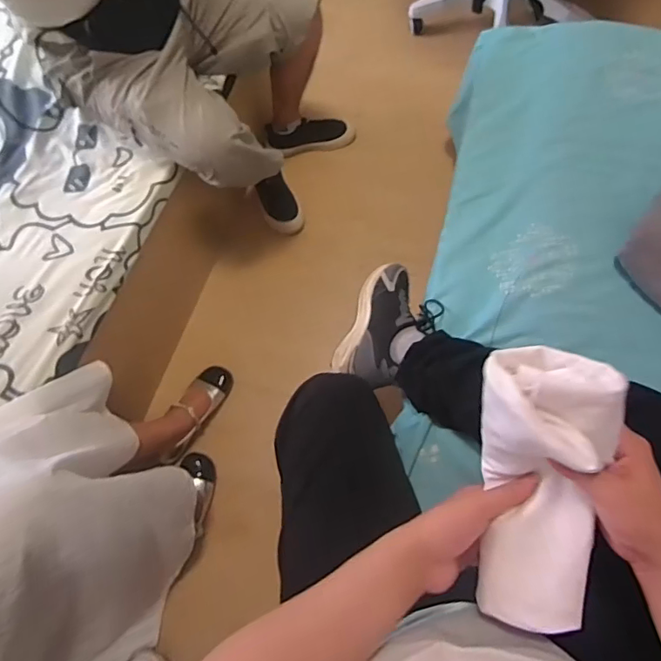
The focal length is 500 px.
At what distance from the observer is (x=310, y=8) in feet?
3.490

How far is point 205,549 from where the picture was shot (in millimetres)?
1191

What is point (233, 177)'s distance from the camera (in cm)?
102.7

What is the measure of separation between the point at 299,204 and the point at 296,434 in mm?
863

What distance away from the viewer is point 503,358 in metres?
0.453

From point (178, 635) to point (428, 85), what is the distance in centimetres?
160.8

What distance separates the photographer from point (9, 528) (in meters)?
0.735

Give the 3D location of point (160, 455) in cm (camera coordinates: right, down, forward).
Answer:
(-35.7, 25.5, 117.3)

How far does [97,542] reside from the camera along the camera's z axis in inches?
34.49

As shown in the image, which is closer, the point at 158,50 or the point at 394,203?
the point at 158,50

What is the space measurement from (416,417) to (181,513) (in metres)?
0.500

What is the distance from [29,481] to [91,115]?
0.804 metres

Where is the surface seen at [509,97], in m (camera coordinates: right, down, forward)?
(0.418, -0.545, 1.047)

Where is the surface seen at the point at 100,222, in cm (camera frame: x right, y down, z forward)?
(-45.8, -22.7, 103.4)

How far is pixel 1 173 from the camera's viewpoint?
1124 millimetres

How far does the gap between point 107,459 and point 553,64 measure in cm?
122.2

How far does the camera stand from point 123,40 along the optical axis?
39.50 inches

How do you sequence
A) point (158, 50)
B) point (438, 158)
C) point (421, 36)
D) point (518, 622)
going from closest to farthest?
1. point (518, 622)
2. point (158, 50)
3. point (438, 158)
4. point (421, 36)

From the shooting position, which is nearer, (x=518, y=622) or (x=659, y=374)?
(x=518, y=622)

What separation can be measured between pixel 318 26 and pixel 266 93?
27.8 cm

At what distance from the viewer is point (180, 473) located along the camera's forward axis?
99.7 centimetres

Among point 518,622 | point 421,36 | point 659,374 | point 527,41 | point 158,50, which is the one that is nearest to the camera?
point 518,622

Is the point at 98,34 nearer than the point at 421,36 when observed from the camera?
Yes
